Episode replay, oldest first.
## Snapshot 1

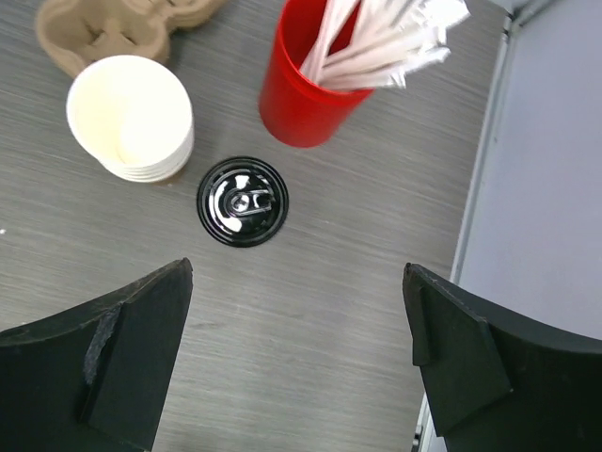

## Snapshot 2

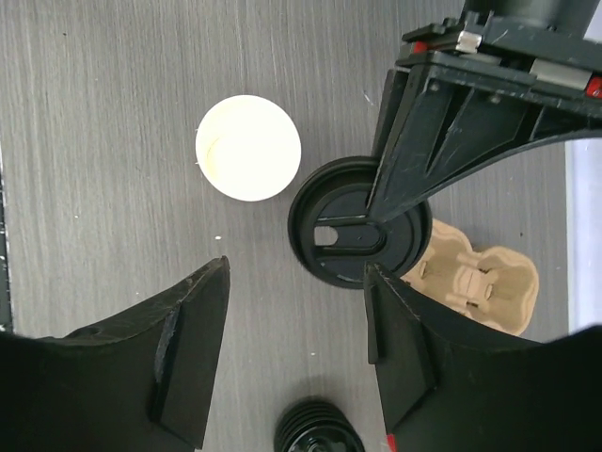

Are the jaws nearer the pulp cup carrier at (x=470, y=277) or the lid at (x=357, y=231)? The lid
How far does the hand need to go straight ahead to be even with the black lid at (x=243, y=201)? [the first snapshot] 17.6 centimetres
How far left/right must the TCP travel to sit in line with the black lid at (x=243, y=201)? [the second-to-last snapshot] 5.8 centimetres left
